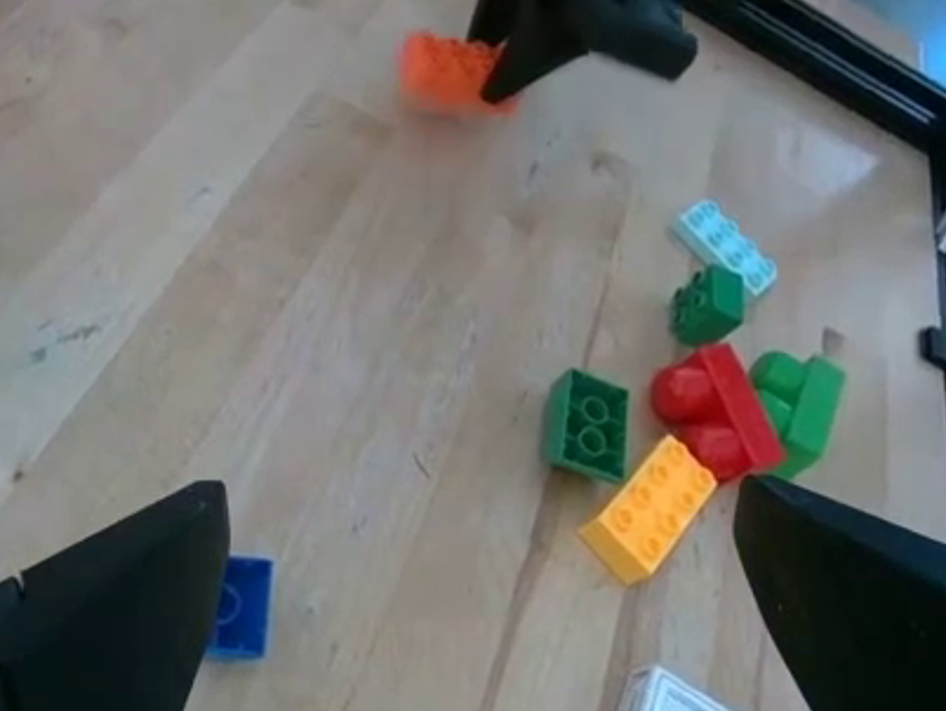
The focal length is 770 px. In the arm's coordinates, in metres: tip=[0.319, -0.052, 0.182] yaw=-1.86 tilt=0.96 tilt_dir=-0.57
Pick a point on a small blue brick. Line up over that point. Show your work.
Small blue brick: at (241, 641)
Spot straight below the gripper: (234, 696)
Error right in the picture ≈ -0.003 m
Error up in the picture ≈ 0.014 m
Picture right, in the arm's axes = (cos(yaw), sin(yaw)) = (cos(-1.86), sin(-1.86)) = (-0.285, -0.958)
Picture up, in the arm's axes = (-sin(yaw), cos(yaw)) = (0.958, -0.285)
Move = error right × picture right + error up × picture up = -0.003 × (-0.285, -0.958) + 0.014 × (0.958, -0.285) = (0.014, -0.001) m
New position = tip + move = (0.319, -0.052) + (0.014, -0.001) = (0.333, -0.053) m
Length of the move = √(0.014² + (-0.001)²) = 0.014 m
Lined up before the move (within 0.02 m)? 0.014 < 0.02, so yes
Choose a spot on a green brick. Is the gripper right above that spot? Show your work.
Green brick: at (591, 401)
Spot straight below the gripper: (234, 696)
Error right in the picture ≈ 0.139 m
Error up in the picture ≈ 0.127 m
Picture right, in the arm's axes = (cos(yaw), sin(yaw)) = (cos(-1.86), sin(-1.86)) = (-0.285, -0.958)
Picture up, in the arm's axes = (-sin(yaw), cos(yaw)) = (0.958, -0.285)
Move = error right × picture right + error up × picture up = 0.139 × (-0.285, -0.958) + 0.127 × (0.958, -0.285) = (0.082, -0.169) m
New position = tip + move = (0.319, -0.052) + (0.082, -0.169) = (0.401, -0.221) m
Length of the move = √(0.082² + (-0.169)²) = 0.188 m
Lined up (within 0.02 m)? 0.188 ≥ 0.02, so no
